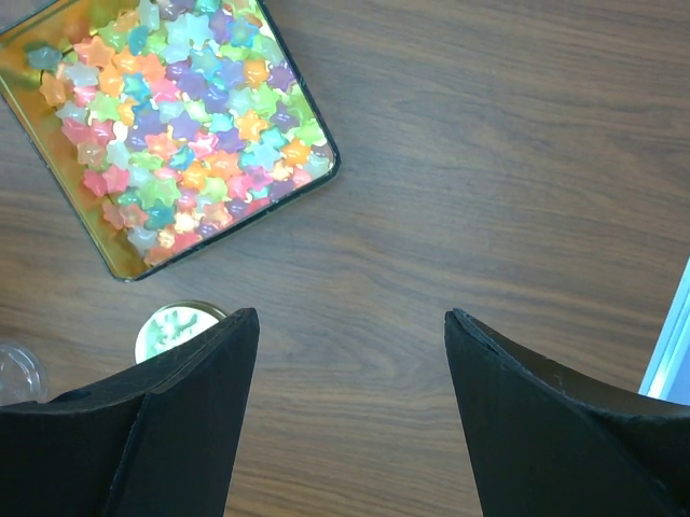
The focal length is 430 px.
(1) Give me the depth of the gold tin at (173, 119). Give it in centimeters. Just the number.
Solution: 30.0
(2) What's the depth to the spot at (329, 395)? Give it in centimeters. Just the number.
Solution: 34.9
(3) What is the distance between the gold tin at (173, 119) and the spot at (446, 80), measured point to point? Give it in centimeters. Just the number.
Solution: 19.8
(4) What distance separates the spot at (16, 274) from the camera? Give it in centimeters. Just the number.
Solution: 33.5
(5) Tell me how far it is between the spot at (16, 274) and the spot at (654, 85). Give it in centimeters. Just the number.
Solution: 50.8
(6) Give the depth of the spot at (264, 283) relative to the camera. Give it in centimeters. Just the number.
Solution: 33.3
